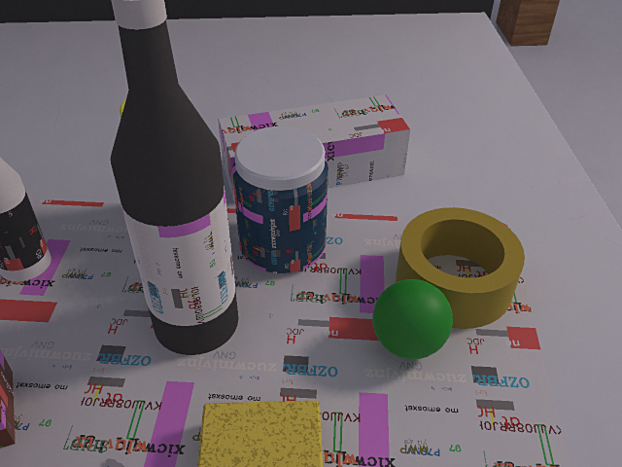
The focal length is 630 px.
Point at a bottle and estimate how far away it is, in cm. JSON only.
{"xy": [172, 192], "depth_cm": 42.3}
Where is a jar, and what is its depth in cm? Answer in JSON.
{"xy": [281, 198], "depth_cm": 54.4}
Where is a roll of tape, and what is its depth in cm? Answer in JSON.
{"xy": [469, 244], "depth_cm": 62.0}
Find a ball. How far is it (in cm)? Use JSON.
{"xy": [412, 319], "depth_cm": 50.0}
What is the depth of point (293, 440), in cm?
45.6
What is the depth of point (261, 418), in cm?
46.9
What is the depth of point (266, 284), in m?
0.605
